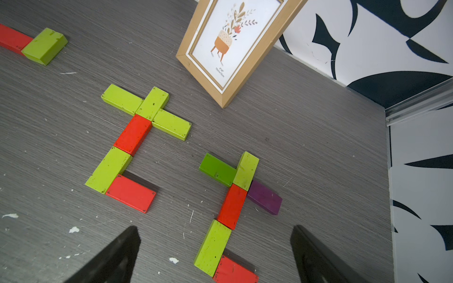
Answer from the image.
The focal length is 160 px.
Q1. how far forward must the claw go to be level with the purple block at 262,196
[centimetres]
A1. 13.6 cm from the fingertips.

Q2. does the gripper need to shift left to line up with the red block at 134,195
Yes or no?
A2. yes

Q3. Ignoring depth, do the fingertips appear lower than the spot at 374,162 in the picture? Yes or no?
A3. Yes.

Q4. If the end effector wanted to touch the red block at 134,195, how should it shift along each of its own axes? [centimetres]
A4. Move the gripper 11.9 cm left, 7.3 cm down and 10.5 cm forward.

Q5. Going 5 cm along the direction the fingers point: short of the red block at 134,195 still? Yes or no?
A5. yes

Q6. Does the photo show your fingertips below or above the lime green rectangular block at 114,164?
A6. The fingertips appear below the lime green rectangular block at 114,164 in the photo.

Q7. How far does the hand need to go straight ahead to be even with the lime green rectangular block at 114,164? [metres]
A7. The lime green rectangular block at 114,164: 0.128 m.

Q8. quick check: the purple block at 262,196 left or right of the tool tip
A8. Right, I think.

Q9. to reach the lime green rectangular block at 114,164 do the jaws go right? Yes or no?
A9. no

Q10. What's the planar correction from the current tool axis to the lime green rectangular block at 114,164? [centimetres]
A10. Move 15.2 cm left and 4.0 cm down.

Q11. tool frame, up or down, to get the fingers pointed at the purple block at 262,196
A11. It's down.

